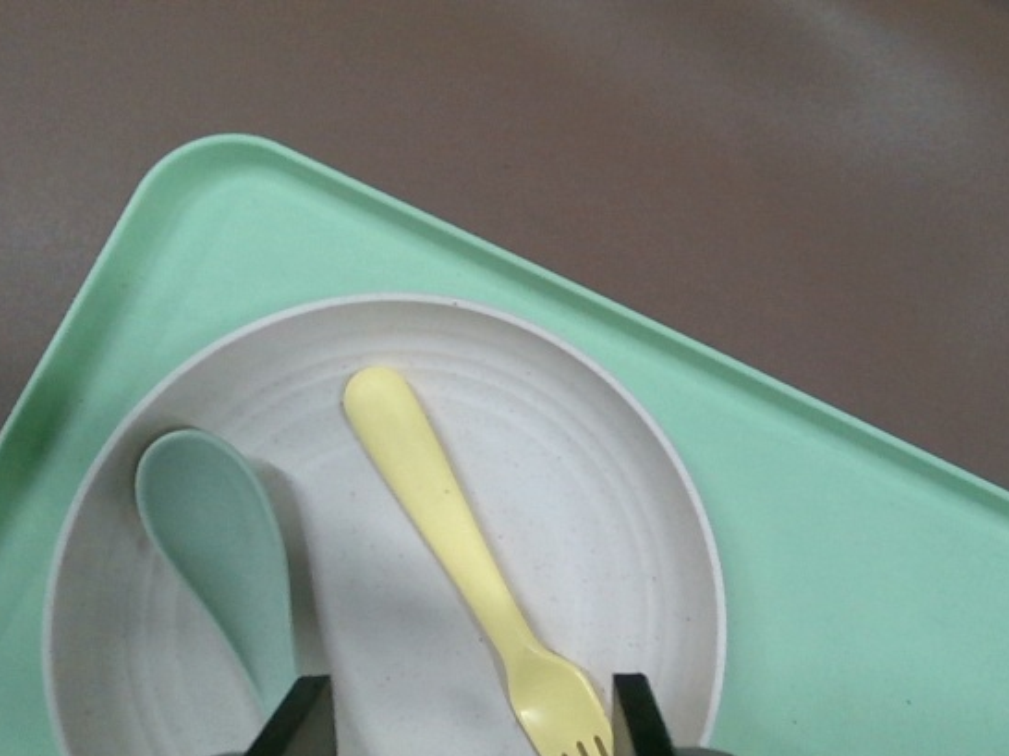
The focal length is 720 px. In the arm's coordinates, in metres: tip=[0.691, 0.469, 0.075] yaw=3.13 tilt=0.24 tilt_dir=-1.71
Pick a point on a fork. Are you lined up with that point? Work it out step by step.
Fork: at (559, 710)
Where the gripper would land: (479, 655)
Gap right in the image ≈ 0.026 m
Gap up in the image ≈ -0.017 m
Image right, in the arm's axes = (cos(yaw), sin(yaw)) = (cos(3.13), sin(3.13)) = (-1.000, 0.012)
Image up, in the arm's axes = (-sin(yaw), cos(yaw)) = (-0.012, -1.000)
Move = gap right * image right + gap up * image up = 0.026 * (-1.000, 0.012) + (-0.017) * (-0.012, -1.000) = (-0.026, 0.017) m
New position = tip + move = (0.691, 0.469) + (-0.026, 0.017) = (0.665, 0.486) m
Distance to move = sqrt((-0.026)^2 + 0.017^2) = 0.031 m
Lined up (within 0.02 m)? 0.031 >= 0.02, so no
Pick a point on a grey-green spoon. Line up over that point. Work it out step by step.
Grey-green spoon: at (206, 507)
Where the gripper would land: (479, 655)
Gap right in the image ≈ -0.080 m
Gap up in the image ≈ 0.049 m
Image right, in the arm's axes = (cos(yaw), sin(yaw)) = (cos(3.13), sin(3.13)) = (-1.000, 0.012)
Image up, in the arm's axes = (-sin(yaw), cos(yaw)) = (-0.012, -1.000)
Move = gap right * image right + gap up * image up = -0.080 * (-1.000, 0.012) + 0.049 * (-0.012, -1.000) = (0.079, -0.050) m
New position = tip + move = (0.691, 0.469) + (0.079, -0.050) = (0.770, 0.419) m
Distance to move = sqrt(0.079^2 + (-0.050)^2) = 0.093 m
Already lined up (within 0.02 m)? 0.093 >= 0.02, so no
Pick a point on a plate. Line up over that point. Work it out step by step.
Plate: at (583, 498)
Where the gripper would land: (479, 655)
Gap right in the image ≈ 0.035 m
Gap up in the image ≈ 0.051 m
Image right, in the arm's axes = (cos(yaw), sin(yaw)) = (cos(3.13), sin(3.13)) = (-1.000, 0.012)
Image up, in the arm's axes = (-sin(yaw), cos(yaw)) = (-0.012, -1.000)
Move = gap right * image right + gap up * image up = 0.035 * (-1.000, 0.012) + 0.051 * (-0.012, -1.000) = (-0.036, -0.051) m
New position = tip + move = (0.691, 0.469) + (-0.036, -0.051) = (0.655, 0.418) m
Distance to move = sqrt((-0.036)^2 + (-0.051)^2) = 0.062 m
Already lined up (within 0.02 m)? 0.062 >= 0.02, so no
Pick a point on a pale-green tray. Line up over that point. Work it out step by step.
Pale-green tray: at (919, 614)
Where the gripper would land: (479, 655)
Gap right in the image ≈ 0.151 m
Gap up in the image ≈ 0.010 m
Image right, in the arm's axes = (cos(yaw), sin(yaw)) = (cos(3.13), sin(3.13)) = (-1.000, 0.012)
Image up, in the arm's axes = (-sin(yaw), cos(yaw)) = (-0.012, -1.000)
Move = gap right * image right + gap up * image up = 0.151 * (-1.000, 0.012) + 0.010 * (-0.012, -1.000) = (-0.151, -0.008) m
New position = tip + move = (0.691, 0.469) + (-0.151, -0.008) = (0.540, 0.461) m
Distance to move = sqrt((-0.151)^2 + (-0.008)^2) = 0.151 m
Already lined up (within 0.02 m)? 0.151 >= 0.02, so no
